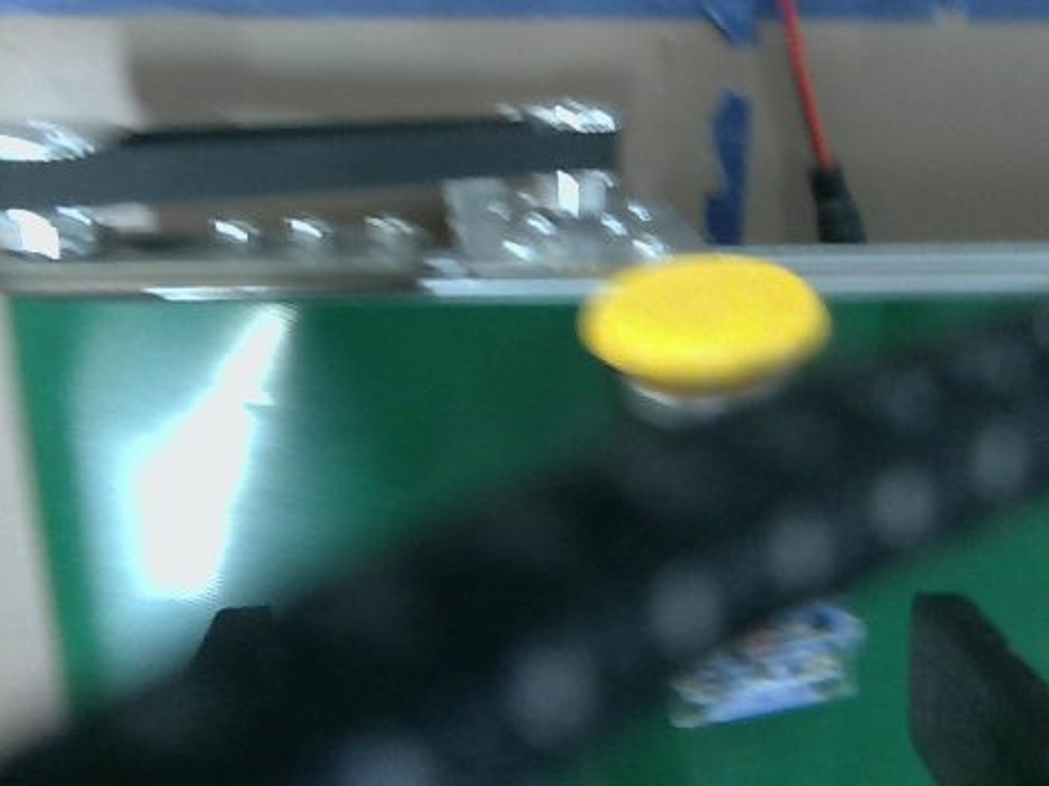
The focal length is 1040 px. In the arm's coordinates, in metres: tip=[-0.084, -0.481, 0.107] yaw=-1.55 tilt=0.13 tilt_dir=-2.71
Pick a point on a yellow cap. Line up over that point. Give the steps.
Yellow cap: pixel (707, 323)
Going straight down, the gripper lands at: (580, 613)
Offset right in the picture ≈ 0.027 m
Offset up in the picture ≈ 0.036 m
Picture right, in the arm's axes = (cos(yaw), sin(yaw)) = (cos(-1.55), sin(-1.55)) = (0.021, -1.000)
Picture up, in the arm's axes = (-sin(yaw), cos(yaw)) = (1.000, 0.021)
Move = offset right × picture right + offset up × picture up = 0.027 × (0.021, -1.000) + 0.036 × (1.000, 0.021) = (0.037, -0.026) m
New position = tip + move = (-0.084, -0.481) + (0.037, -0.026) = (-0.047, -0.507) m
Length of the move = √(0.037² + (-0.026)²) = 0.045 m
Lined up before the move (within 0.02 m)? 0.045 ≥ 0.02, so no
